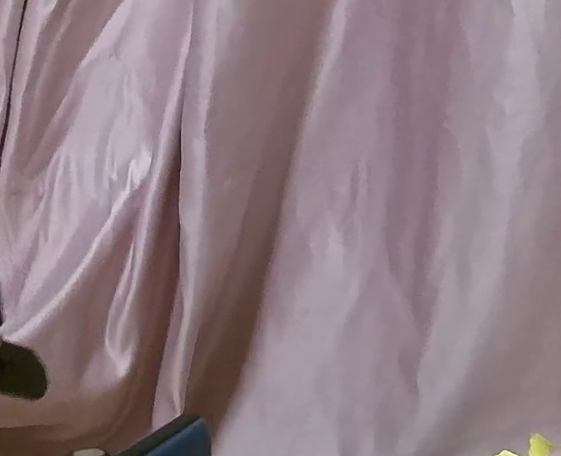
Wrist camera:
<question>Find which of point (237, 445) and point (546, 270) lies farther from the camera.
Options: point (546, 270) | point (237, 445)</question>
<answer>point (237, 445)</answer>
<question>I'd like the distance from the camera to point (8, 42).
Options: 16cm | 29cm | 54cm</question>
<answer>54cm</answer>
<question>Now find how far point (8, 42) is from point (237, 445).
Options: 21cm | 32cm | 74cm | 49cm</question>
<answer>49cm</answer>
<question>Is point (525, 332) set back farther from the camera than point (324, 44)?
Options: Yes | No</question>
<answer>No</answer>
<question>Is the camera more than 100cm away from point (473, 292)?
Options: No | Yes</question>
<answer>No</answer>
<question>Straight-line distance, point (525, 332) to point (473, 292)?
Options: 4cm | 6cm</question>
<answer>6cm</answer>
